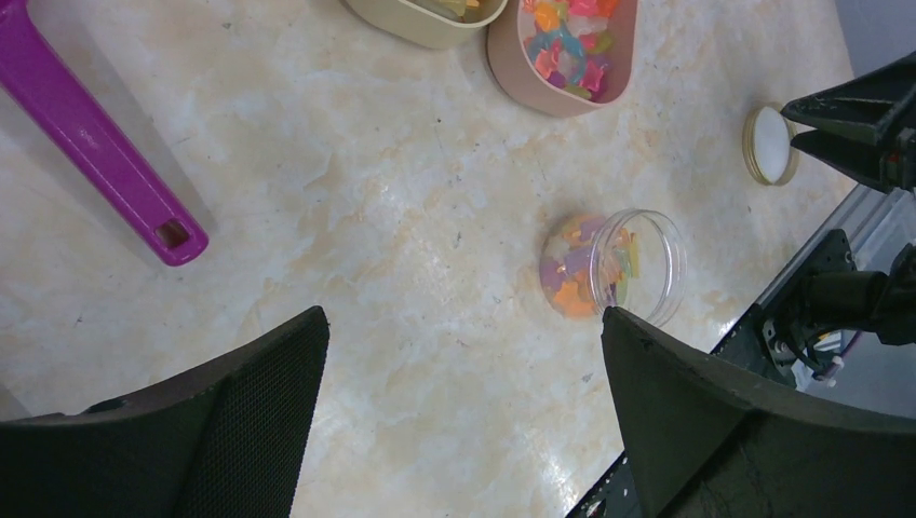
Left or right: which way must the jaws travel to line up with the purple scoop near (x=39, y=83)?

Left.

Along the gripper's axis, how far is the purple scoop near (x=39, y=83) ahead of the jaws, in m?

0.089 m.

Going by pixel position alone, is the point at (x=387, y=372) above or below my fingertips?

Below.

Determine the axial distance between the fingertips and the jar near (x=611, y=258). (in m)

0.117 m.

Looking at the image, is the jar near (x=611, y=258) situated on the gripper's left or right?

Right.

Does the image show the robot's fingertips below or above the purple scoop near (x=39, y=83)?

Below.

